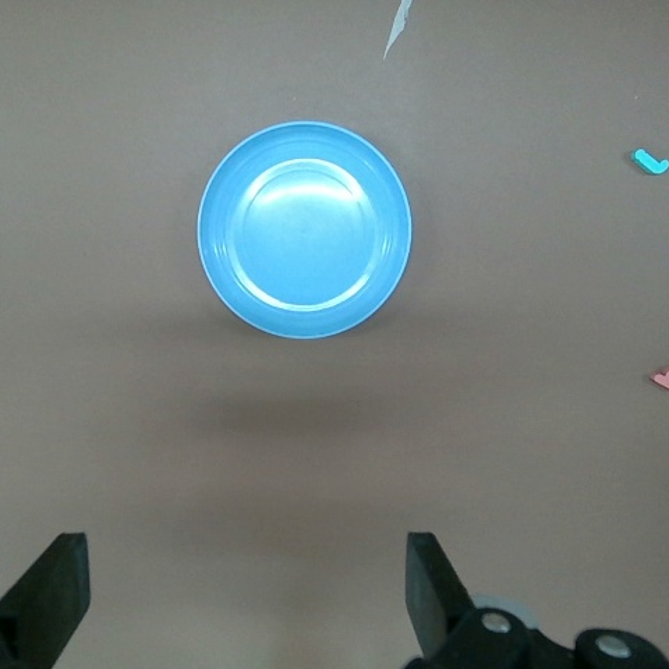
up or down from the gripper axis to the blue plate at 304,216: up
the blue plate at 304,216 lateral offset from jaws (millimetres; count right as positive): 30
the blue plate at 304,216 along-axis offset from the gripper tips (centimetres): 36.4
